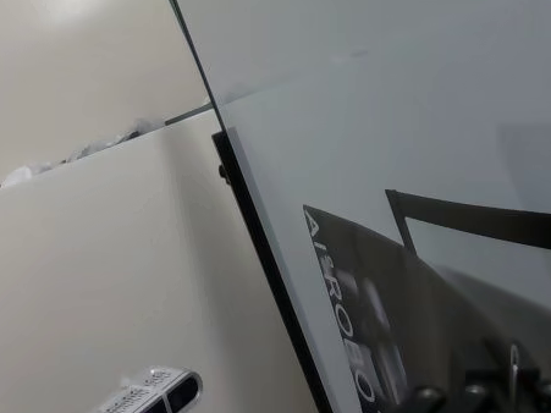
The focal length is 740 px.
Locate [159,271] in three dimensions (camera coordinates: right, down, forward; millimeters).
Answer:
(-174, 98, 1115)

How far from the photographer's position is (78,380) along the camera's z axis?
111.6 cm

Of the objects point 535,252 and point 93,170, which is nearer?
point 535,252

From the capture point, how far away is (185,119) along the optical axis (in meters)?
1.122

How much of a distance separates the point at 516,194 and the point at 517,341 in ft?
0.285

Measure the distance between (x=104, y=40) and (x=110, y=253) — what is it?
369mm

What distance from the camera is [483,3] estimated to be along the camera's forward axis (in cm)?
27.8

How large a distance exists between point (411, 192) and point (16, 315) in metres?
0.841

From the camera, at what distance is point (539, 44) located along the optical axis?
0.836ft

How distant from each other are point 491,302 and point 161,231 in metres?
0.796

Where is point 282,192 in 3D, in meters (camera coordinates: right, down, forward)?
(0.007, -0.014, 0.749)

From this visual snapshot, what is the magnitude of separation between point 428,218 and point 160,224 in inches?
29.61

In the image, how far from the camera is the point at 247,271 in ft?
3.698

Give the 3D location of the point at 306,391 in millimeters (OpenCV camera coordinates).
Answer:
(48, 292, 1154)

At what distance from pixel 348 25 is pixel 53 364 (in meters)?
0.859

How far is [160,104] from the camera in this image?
1.256 m

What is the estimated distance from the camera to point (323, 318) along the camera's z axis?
0.825 meters

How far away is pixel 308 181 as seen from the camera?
2.074 feet

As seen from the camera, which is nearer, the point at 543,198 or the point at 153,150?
the point at 543,198

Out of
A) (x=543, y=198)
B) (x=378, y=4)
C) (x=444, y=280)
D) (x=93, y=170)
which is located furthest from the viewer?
(x=93, y=170)

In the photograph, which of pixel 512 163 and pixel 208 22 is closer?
pixel 512 163

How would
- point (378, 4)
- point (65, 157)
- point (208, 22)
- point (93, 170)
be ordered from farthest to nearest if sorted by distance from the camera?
1. point (65, 157)
2. point (93, 170)
3. point (208, 22)
4. point (378, 4)

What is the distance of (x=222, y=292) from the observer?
3.695ft
